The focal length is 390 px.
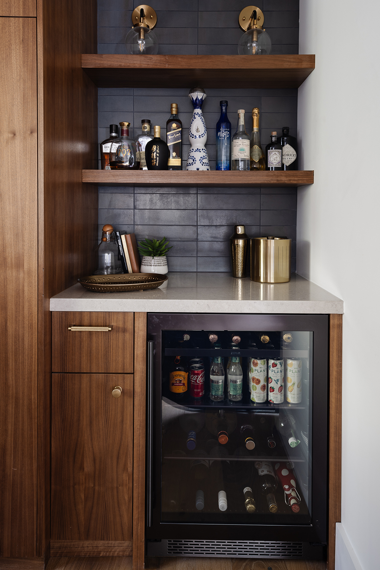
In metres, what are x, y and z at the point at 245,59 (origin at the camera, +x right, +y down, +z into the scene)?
(0.24, -0.96, 1.67)

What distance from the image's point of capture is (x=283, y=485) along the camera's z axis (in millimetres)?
1447

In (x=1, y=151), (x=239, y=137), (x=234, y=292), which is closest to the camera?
(x=1, y=151)

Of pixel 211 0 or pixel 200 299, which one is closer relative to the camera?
pixel 200 299

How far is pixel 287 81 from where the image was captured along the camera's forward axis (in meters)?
1.85

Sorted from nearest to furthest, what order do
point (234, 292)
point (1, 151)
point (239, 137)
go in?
point (1, 151) < point (234, 292) < point (239, 137)

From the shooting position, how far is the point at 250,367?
145cm

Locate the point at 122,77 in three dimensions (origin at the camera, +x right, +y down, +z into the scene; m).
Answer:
(-0.31, -0.96, 1.81)

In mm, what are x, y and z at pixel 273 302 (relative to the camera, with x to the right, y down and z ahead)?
(281, 58, 1314)

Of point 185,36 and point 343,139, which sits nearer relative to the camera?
point 343,139

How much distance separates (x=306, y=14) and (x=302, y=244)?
1.05m

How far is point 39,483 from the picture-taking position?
52.2 inches

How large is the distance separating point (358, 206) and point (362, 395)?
571 millimetres

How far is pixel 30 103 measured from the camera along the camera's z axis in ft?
4.09

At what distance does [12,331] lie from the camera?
1.30m

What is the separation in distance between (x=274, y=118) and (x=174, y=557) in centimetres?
199

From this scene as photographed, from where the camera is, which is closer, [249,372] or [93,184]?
[249,372]

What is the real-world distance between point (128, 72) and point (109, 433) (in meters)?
1.52

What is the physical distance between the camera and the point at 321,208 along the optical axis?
1.60 m

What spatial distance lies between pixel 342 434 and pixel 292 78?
1.55m

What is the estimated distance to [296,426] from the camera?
4.79 feet

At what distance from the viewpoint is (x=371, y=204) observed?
1106mm

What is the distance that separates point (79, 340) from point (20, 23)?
3.38 ft
